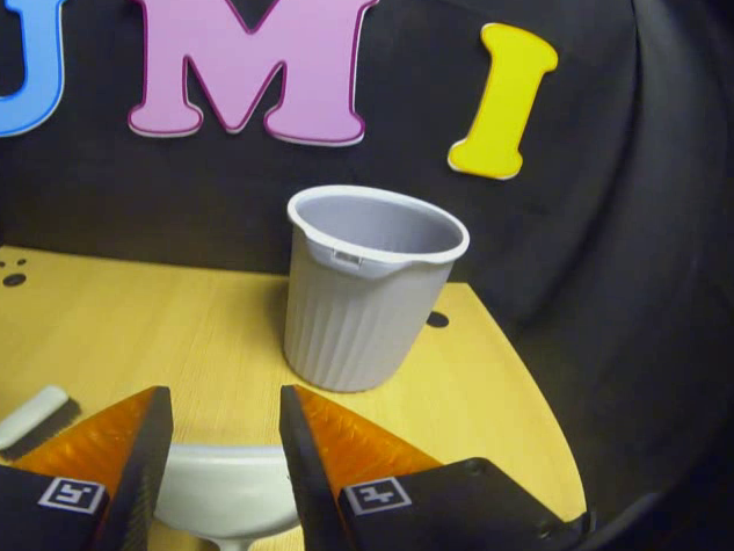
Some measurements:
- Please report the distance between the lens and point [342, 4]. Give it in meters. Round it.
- approx. 0.37 metres
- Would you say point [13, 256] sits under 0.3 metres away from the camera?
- no
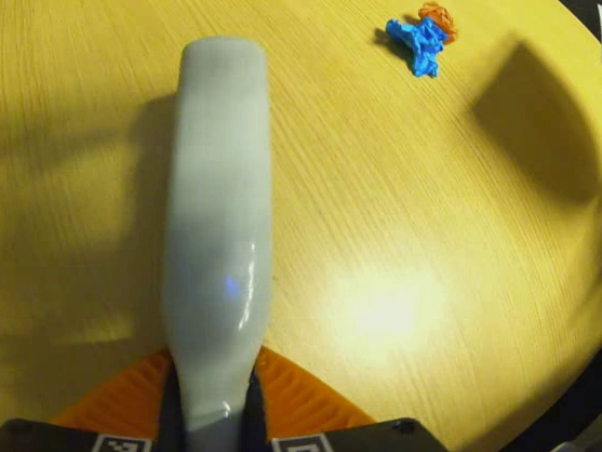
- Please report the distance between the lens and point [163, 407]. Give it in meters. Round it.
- approx. 0.09 metres
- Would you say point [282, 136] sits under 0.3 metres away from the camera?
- yes
